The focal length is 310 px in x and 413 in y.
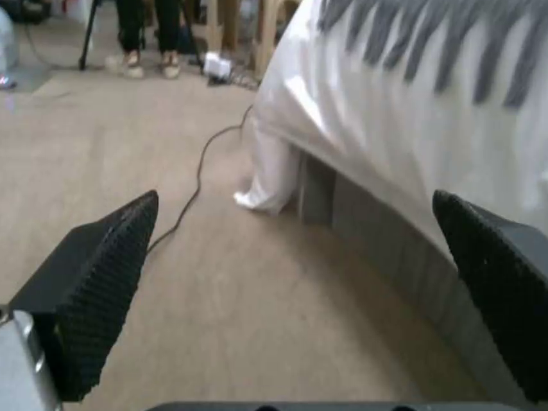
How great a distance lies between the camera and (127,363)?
54.3 cm

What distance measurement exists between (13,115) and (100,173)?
0.539 meters

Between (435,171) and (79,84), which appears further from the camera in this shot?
(79,84)

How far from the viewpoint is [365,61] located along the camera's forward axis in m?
0.570

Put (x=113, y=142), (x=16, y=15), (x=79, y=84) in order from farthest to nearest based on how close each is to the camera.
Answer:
(x=16, y=15) → (x=79, y=84) → (x=113, y=142)

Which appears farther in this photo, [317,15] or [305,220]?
[305,220]

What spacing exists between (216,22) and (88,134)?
1407mm

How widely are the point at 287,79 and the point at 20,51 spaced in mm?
1770

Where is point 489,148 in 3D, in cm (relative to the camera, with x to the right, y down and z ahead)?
(27.3, -5.4, 39.5)

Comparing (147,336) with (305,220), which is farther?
(305,220)

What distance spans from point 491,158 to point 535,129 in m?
0.051

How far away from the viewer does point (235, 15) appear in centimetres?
241.8

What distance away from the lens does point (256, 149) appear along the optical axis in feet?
2.983

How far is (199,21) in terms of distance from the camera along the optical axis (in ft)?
7.441

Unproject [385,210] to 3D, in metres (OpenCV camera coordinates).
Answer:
(0.263, 0.008, 0.737)

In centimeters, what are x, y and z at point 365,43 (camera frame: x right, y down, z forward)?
(16.8, -22.3, 56.9)

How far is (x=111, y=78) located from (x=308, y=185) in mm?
1336

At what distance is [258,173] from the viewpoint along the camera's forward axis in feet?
3.012

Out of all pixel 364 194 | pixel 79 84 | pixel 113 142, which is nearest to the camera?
pixel 364 194

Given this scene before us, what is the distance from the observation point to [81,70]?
168.1 centimetres

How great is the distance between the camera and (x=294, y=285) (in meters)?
0.732

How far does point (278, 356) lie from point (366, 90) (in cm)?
40.4

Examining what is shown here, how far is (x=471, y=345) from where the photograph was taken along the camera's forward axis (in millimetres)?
618
